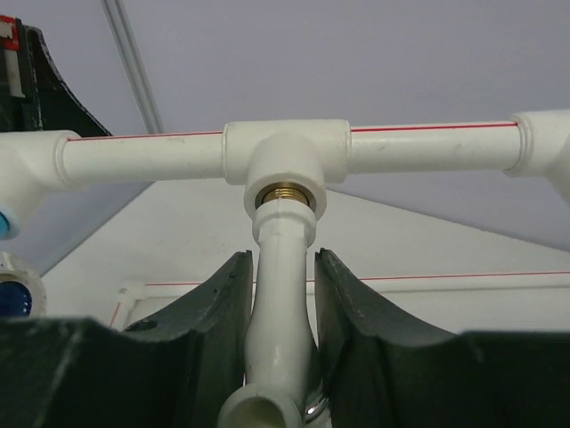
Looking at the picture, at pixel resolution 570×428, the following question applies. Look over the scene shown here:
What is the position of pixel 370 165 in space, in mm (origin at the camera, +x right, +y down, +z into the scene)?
(42, -26, 171)

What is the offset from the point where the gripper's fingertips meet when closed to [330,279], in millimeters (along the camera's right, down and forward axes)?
(15, 1, -42)

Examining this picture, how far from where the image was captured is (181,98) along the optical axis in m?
0.778

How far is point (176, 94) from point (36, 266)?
1.484ft

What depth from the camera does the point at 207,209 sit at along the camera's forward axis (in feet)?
2.338

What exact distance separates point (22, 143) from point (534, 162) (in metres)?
0.250

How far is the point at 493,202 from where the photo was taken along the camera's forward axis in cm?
61.0

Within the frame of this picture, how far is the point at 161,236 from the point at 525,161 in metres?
0.613

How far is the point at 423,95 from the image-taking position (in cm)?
54.7

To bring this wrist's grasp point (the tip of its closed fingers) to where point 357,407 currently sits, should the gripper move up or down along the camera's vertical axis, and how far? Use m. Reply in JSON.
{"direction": "down", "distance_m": 0.019}

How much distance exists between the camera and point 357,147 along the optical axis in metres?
0.167

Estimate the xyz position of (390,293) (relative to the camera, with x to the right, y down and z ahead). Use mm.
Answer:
(163, 117, 540)

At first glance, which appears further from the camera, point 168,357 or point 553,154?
point 553,154

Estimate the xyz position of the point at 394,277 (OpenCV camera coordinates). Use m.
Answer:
(0.169, 0.091, 0.536)

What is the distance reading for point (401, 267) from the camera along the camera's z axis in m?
0.576

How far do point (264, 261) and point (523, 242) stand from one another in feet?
2.047

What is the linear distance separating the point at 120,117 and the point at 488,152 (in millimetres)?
804

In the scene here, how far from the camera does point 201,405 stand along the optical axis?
2.44 inches

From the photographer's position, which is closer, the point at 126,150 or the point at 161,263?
the point at 126,150

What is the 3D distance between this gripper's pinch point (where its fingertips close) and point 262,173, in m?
0.038

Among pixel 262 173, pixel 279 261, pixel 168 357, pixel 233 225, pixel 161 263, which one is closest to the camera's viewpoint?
pixel 168 357

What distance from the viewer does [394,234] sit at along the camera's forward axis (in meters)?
0.628

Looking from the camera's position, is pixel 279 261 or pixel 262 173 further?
pixel 262 173

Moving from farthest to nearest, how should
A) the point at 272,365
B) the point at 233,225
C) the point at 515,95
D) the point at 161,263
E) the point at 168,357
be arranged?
the point at 233,225 → the point at 161,263 → the point at 515,95 → the point at 272,365 → the point at 168,357

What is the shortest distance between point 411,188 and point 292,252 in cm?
59.1

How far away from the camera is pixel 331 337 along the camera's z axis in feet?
0.265

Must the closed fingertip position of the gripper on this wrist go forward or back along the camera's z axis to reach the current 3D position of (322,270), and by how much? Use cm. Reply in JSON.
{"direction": "back", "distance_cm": 3.1}
